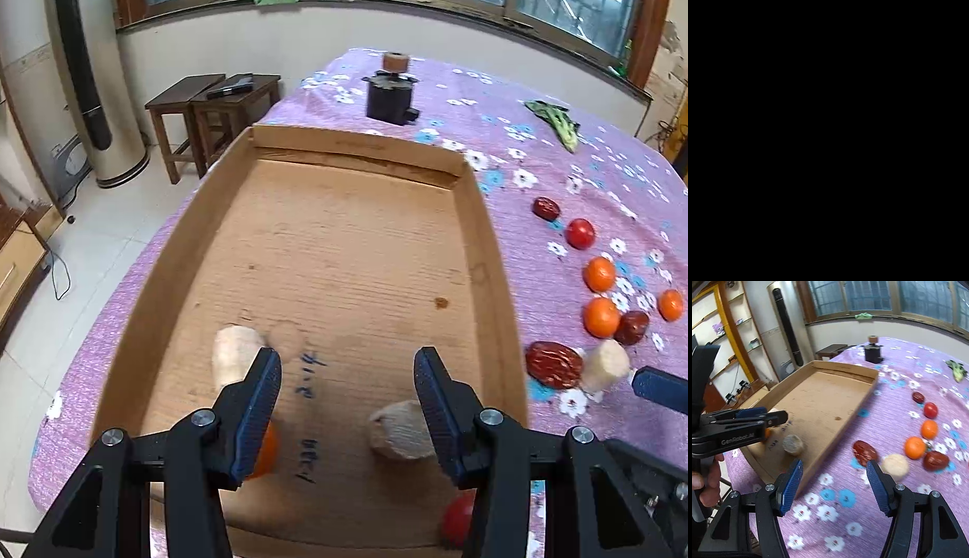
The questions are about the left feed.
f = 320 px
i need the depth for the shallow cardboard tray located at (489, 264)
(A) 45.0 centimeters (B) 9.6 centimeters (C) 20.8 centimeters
(C) 20.8 centimeters

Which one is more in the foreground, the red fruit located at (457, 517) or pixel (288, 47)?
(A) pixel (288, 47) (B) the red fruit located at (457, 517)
(B) the red fruit located at (457, 517)

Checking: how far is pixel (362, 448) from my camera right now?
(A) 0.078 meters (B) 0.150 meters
(B) 0.150 meters

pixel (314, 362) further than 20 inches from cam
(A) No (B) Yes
(A) No

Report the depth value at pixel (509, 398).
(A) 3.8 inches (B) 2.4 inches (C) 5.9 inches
(C) 5.9 inches

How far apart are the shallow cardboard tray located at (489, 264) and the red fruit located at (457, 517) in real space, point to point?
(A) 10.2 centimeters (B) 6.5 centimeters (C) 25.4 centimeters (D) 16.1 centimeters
(D) 16.1 centimeters

